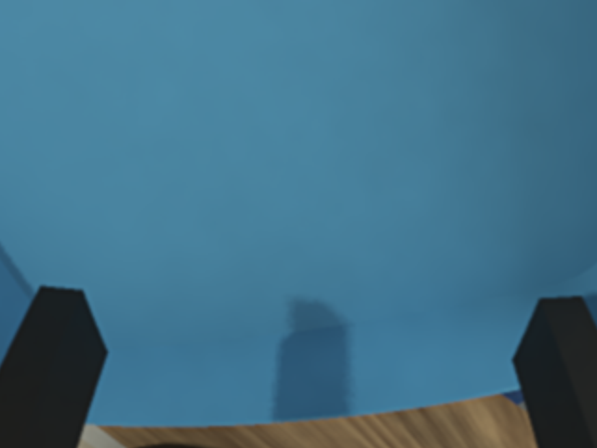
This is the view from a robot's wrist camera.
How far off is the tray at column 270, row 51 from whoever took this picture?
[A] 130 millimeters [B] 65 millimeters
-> A
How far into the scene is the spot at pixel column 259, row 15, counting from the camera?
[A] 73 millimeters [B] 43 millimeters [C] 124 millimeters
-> C
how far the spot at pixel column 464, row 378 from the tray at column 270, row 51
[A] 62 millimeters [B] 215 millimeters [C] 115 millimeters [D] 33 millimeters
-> C
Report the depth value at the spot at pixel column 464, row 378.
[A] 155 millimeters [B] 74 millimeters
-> A
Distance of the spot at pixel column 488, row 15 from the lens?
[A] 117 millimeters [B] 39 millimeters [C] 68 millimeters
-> A
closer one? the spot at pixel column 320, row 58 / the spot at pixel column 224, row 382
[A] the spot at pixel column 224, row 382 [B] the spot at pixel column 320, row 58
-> B
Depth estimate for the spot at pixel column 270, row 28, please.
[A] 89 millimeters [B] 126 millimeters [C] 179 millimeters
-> B
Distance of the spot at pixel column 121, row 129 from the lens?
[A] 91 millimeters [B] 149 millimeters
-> B
